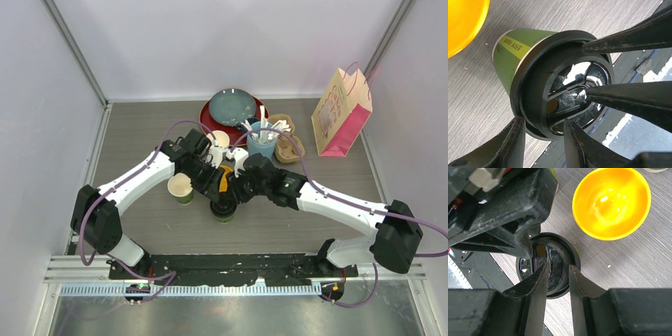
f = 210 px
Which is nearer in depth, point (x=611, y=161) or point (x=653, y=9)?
point (x=611, y=161)

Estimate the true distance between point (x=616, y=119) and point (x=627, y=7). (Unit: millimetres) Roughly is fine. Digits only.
192

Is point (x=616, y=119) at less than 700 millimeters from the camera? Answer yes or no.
Yes

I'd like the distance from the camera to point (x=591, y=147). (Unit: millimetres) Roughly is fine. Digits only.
90

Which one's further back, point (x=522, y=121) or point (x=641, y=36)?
point (x=522, y=121)

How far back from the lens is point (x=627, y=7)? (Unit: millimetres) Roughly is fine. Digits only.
311

